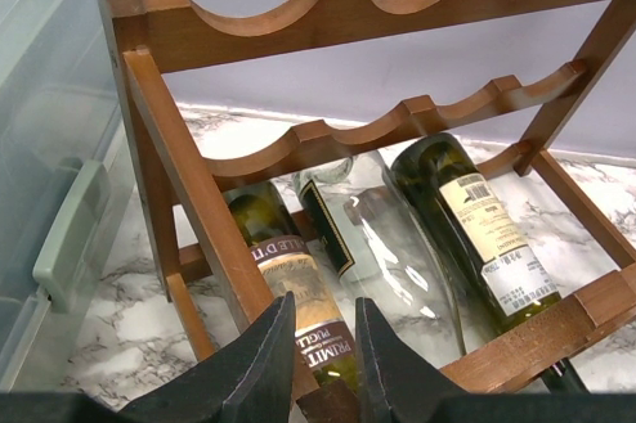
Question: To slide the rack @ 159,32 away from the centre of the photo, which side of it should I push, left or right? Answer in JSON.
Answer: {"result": "right"}

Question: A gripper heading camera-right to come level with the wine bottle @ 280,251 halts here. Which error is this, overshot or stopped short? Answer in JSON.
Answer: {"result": "overshot"}

